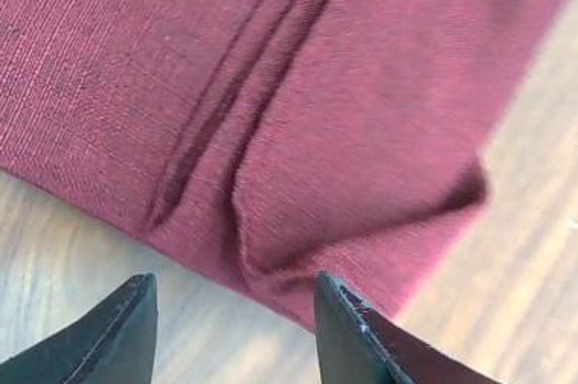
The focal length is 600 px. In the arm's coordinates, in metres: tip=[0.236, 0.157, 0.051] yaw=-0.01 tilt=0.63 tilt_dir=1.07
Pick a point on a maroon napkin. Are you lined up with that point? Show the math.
Maroon napkin: at (252, 49)
Going straight down, the gripper lands at: (197, 239)
Gap right in the picture ≈ 0.020 m
Gap up in the picture ≈ 0.054 m
Picture right, in the arm's axes = (cos(yaw), sin(yaw)) = (cos(-0.01), sin(-0.01)) = (1.000, -0.010)
Picture up, in the arm's axes = (-sin(yaw), cos(yaw)) = (0.010, 1.000)
Move = gap right · picture right + gap up · picture up = 0.020 · (1.000, -0.010) + 0.054 · (0.010, 1.000) = (0.021, 0.054) m
New position = tip + move = (0.236, 0.157) + (0.021, 0.054) = (0.257, 0.211) m
Length of the move = √(0.021² + 0.054²) = 0.058 m
Lined up (within 0.02 m)? 0.058 ≥ 0.02, so no
